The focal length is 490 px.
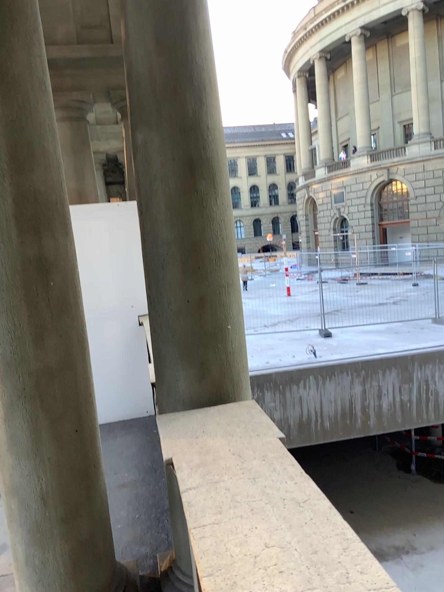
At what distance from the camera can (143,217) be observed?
197cm

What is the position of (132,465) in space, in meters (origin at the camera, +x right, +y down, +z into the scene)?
(-0.67, 1.32, 3.68)

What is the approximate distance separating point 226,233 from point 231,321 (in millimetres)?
363

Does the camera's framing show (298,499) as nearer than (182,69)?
Yes

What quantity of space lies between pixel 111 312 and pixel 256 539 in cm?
383

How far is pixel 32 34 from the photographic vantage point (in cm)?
184

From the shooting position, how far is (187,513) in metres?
1.20

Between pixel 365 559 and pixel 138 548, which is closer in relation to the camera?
pixel 365 559

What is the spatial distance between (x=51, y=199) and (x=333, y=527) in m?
1.48

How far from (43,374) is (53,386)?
60 mm

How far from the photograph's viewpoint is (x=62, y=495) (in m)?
1.90

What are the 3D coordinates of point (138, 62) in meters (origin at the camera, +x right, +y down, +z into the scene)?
(-0.31, -0.87, 1.88)

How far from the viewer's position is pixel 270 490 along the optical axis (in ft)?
3.97

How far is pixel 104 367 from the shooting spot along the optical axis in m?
4.67

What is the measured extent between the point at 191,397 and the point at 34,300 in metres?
0.72

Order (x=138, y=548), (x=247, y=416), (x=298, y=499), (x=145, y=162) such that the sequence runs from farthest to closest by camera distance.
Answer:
(x=138, y=548) > (x=145, y=162) > (x=247, y=416) > (x=298, y=499)

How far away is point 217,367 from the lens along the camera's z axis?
78.5 inches

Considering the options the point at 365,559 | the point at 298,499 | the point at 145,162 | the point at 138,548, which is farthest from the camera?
the point at 138,548

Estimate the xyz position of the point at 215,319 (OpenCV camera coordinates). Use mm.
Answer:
(-24, 120, 1986)

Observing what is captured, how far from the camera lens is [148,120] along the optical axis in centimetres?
189

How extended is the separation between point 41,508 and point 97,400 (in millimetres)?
2865

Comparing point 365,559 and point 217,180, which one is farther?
point 217,180

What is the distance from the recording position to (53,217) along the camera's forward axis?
73.8 inches
